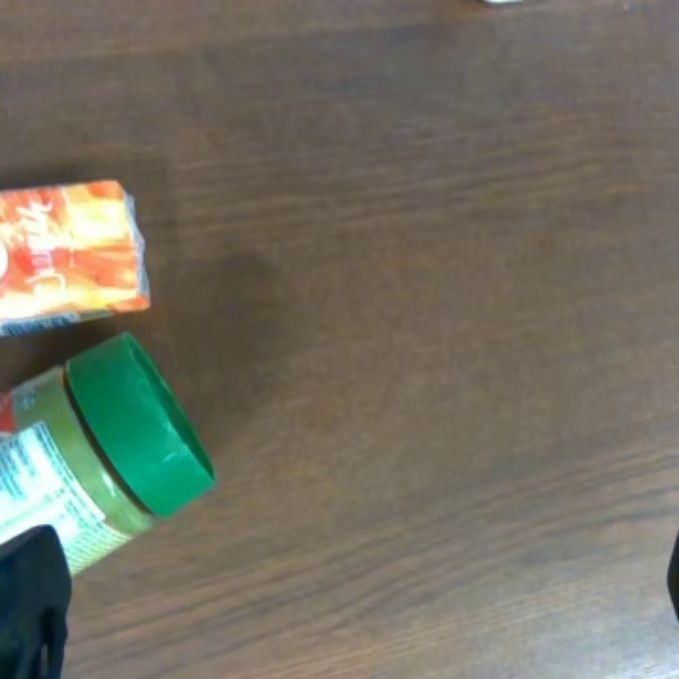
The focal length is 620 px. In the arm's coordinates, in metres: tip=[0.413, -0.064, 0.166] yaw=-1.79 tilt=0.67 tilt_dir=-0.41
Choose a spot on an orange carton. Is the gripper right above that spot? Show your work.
Orange carton: pixel (38, 248)
Spot straight below the gripper: (310, 497)
Error right in the picture ≈ -0.111 m
Error up in the picture ≈ 0.096 m
Picture right, in the arm's axes = (cos(yaw), sin(yaw)) = (cos(-1.79), sin(-1.79)) = (-0.217, -0.976)
Picture up, in the arm's axes = (-sin(yaw), cos(yaw)) = (0.976, -0.217)
Move = error right × picture right + error up × picture up = -0.111 × (-0.217, -0.976) + 0.096 × (0.976, -0.217) = (0.118, 0.088) m
New position = tip + move = (0.413, -0.064) + (0.118, 0.088) = (0.531, 0.024) m
Distance to move = √(0.118² + 0.088²) = 0.147 m
Lined up (within 0.02 m)? 0.147 ≥ 0.02, so no
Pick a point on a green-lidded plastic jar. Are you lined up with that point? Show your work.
Green-lidded plastic jar: pixel (76, 455)
Spot straight below the gripper: (310, 497)
Error right in the picture ≈ -0.076 m
Error up in the picture ≈ 0.016 m
Picture right, in the arm's axes = (cos(yaw), sin(yaw)) = (cos(-1.79), sin(-1.79)) = (-0.217, -0.976)
Picture up, in the arm's axes = (-sin(yaw), cos(yaw)) = (0.976, -0.217)
Move = error right × picture right + error up × picture up = -0.076 × (-0.217, -0.976) + 0.016 × (0.976, -0.217) = (0.032, 0.071) m
New position = tip + move = (0.413, -0.064) + (0.032, 0.071) = (0.445, 0.007) m
Distance to move = √(0.032² + 0.071²) = 0.078 m
Lined up (within 0.02 m)? 0.078 ≥ 0.02, so no
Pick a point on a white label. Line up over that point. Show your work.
White label: pixel (14, 491)
Spot straight below the gripper: (310, 497)
Error right in the picture ≈ -0.093 m
Error up in the picture ≈ 0.005 m
Picture right, in the arm's axes = (cos(yaw), sin(yaw)) = (cos(-1.79), sin(-1.79)) = (-0.217, -0.976)
Picture up, in the arm's axes = (-sin(yaw), cos(yaw)) = (0.976, -0.217)
Move = error right × picture right + error up × picture up = -0.093 × (-0.217, -0.976) + 0.005 × (0.976, -0.217) = (0.025, 0.090) m
New position = tip + move = (0.413, -0.064) + (0.025, 0.090) = (0.438, 0.026) m
Distance to move = √(0.025² + 0.090²) = 0.093 m
Lined up before moving (within 0.02 m)? 0.093 ≥ 0.02, so no
